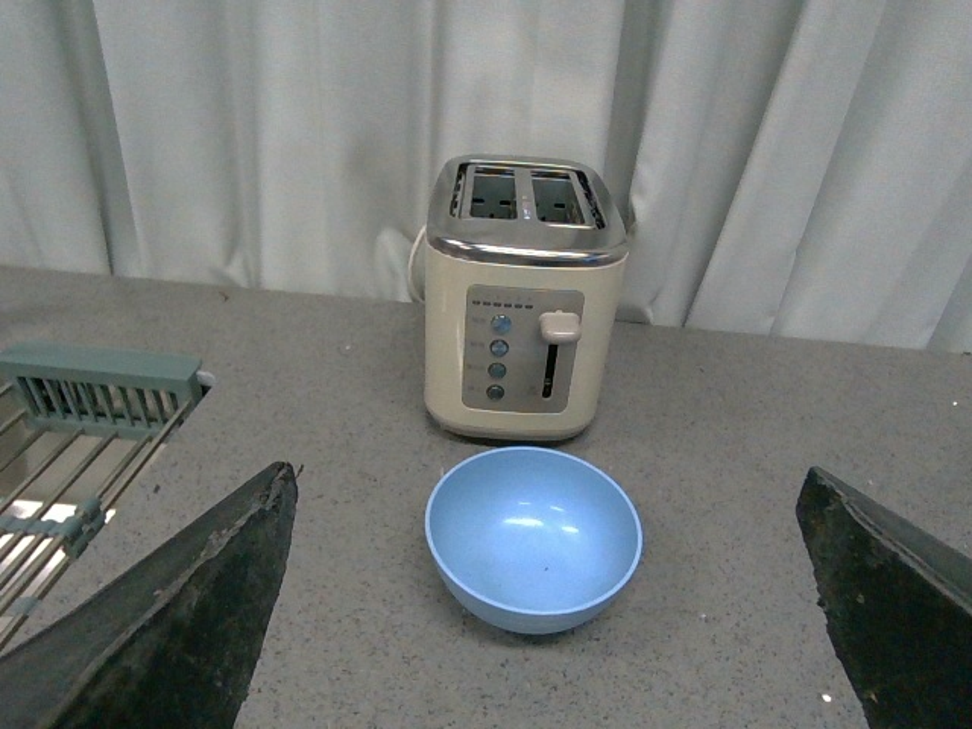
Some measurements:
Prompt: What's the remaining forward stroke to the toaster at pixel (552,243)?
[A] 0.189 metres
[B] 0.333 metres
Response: [B] 0.333 metres

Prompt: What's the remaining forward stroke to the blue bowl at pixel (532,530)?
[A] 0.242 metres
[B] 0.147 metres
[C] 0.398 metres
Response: [A] 0.242 metres

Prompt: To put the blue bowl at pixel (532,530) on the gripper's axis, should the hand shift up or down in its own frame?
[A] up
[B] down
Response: [B] down

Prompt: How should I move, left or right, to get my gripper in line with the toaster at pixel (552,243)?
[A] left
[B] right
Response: [B] right

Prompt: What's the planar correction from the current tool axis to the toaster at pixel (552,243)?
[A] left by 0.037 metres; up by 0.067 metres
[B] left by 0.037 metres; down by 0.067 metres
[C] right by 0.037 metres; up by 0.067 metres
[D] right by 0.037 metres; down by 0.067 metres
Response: [D] right by 0.037 metres; down by 0.067 metres

